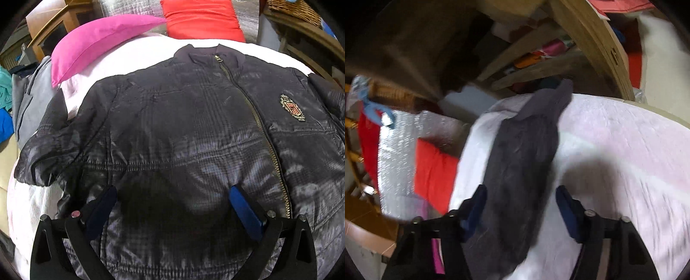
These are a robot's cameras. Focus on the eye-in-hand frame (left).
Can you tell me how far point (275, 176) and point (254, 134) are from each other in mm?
46

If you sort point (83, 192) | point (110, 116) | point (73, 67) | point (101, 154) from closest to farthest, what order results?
point (83, 192), point (101, 154), point (110, 116), point (73, 67)

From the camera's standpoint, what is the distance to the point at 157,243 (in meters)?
0.080

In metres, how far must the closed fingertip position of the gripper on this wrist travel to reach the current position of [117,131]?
0.082

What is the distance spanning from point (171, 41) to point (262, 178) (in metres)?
0.477

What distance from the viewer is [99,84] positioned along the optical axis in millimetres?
183

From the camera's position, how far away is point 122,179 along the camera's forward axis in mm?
112

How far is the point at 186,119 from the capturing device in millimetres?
138

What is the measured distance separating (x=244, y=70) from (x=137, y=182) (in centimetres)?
25.1

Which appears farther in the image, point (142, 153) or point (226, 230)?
point (142, 153)

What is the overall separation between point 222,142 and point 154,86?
12.9cm

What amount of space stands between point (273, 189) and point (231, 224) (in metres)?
0.045

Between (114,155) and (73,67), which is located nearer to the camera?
(114,155)

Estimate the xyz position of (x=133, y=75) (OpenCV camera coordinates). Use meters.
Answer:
(-0.072, -0.134, 0.210)

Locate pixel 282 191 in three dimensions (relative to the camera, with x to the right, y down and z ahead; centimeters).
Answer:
(9.2, 3.6, 7.9)

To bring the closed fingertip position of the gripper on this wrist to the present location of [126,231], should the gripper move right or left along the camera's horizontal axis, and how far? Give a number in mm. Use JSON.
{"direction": "left", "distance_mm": 37}

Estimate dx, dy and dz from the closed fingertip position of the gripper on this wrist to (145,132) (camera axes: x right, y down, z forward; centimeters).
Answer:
(-2.8, -5.1, 0.6)

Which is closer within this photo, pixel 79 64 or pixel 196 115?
pixel 196 115

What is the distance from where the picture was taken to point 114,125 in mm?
144

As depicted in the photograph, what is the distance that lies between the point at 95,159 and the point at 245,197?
0.141m

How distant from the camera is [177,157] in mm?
117

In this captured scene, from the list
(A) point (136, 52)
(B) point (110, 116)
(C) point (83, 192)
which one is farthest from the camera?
(A) point (136, 52)

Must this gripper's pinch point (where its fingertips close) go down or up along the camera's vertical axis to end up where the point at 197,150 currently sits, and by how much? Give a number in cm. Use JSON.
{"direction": "up", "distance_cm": 3.3}

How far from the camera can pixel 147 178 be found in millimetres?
111

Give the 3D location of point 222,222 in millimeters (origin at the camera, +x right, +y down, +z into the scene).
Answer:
(38, 57, 84)

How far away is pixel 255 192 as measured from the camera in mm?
87

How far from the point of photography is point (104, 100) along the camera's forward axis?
15.9 cm
